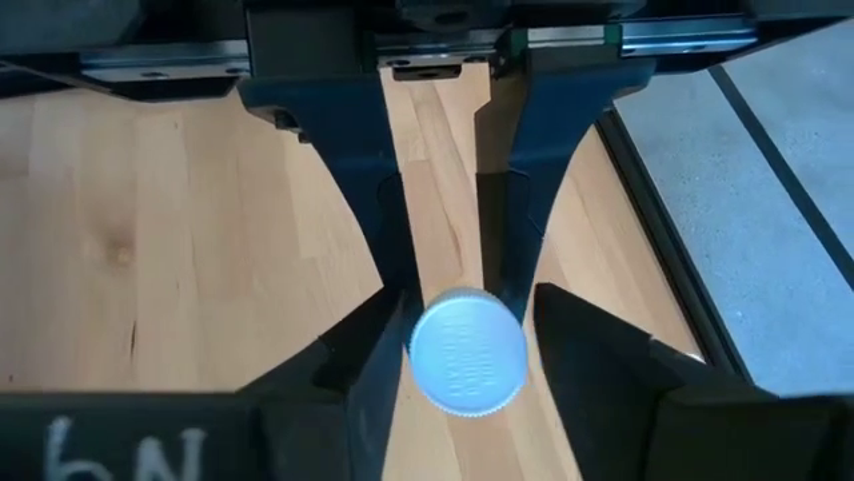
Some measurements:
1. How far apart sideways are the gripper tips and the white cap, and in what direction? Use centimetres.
About 0.2 cm to the left.
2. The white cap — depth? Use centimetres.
The camera is 9.1 cm from the white cap.
